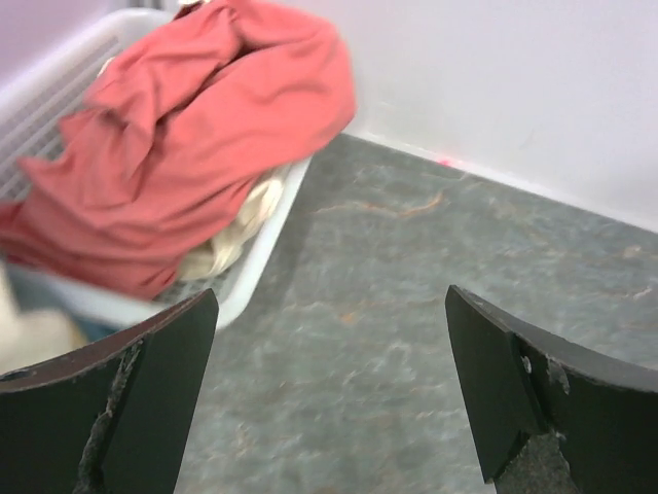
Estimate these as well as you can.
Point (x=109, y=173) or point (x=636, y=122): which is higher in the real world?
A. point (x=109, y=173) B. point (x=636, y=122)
B. point (x=636, y=122)

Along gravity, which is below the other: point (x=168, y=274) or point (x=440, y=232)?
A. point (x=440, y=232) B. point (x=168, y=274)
A. point (x=440, y=232)

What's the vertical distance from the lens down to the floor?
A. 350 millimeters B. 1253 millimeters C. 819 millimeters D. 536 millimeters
A. 350 millimeters

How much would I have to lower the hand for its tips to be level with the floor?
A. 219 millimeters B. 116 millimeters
A. 219 millimeters

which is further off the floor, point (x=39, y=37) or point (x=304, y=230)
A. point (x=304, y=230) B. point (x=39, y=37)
B. point (x=39, y=37)

